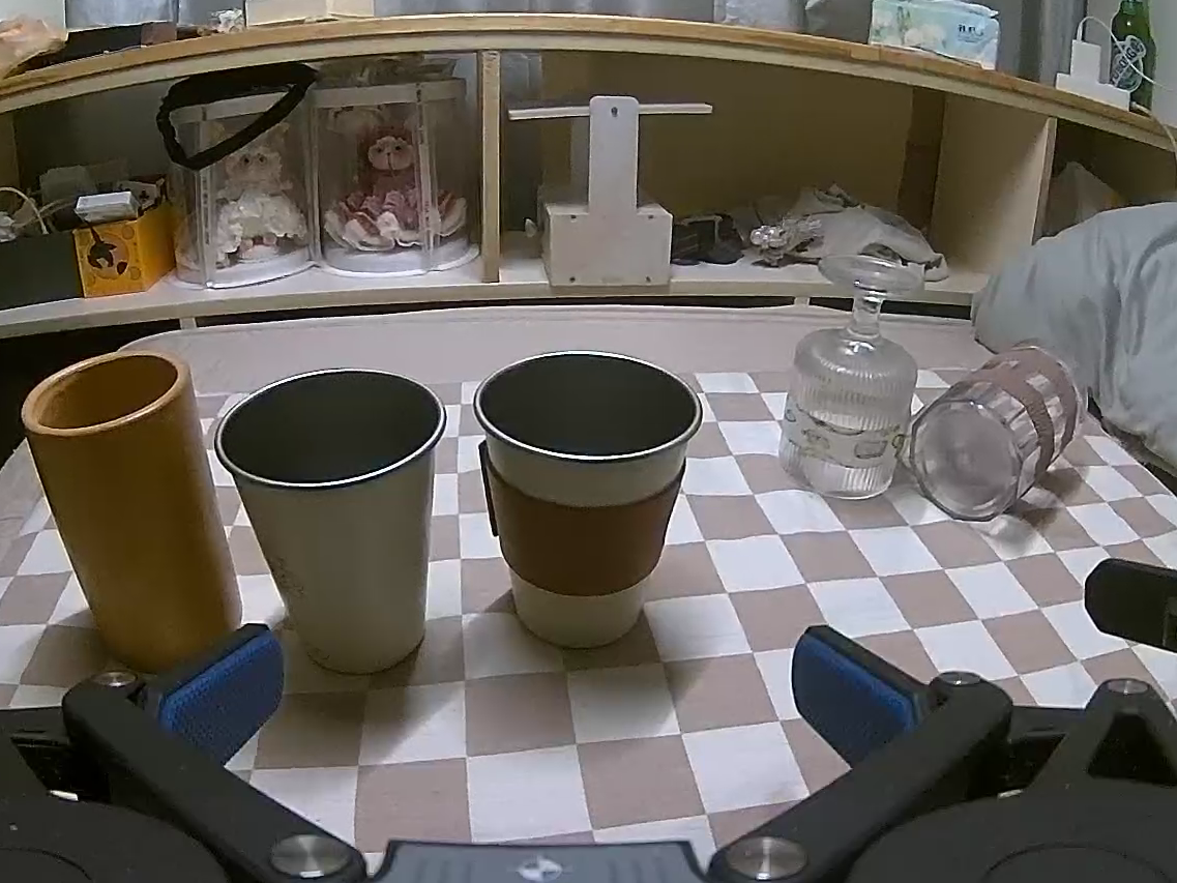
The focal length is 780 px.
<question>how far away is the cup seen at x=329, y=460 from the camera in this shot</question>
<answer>about 12.2 inches</answer>
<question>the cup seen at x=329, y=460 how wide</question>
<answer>about 2.6 inches</answer>
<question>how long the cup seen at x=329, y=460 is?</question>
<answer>about 4.5 inches</answer>
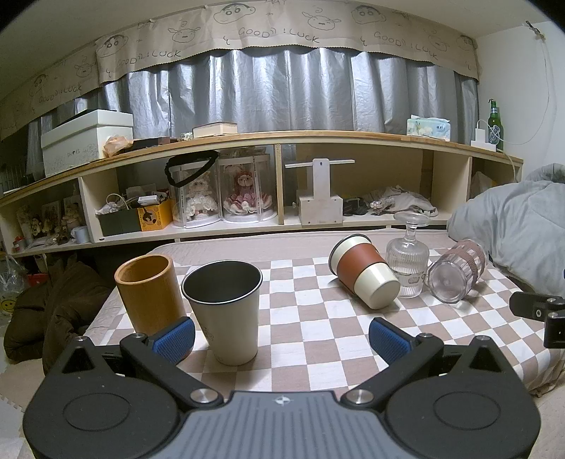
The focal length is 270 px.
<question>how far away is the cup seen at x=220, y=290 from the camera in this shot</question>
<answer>about 11.9 inches</answer>
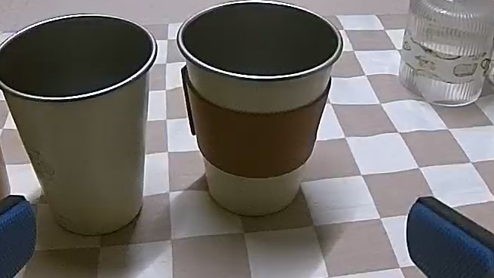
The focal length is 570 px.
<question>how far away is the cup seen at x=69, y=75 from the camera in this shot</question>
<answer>about 12.2 inches</answer>
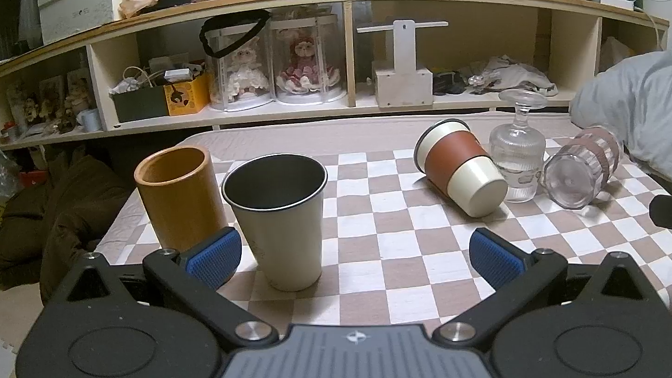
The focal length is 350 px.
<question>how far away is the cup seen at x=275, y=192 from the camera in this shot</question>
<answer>about 11.9 inches</answer>
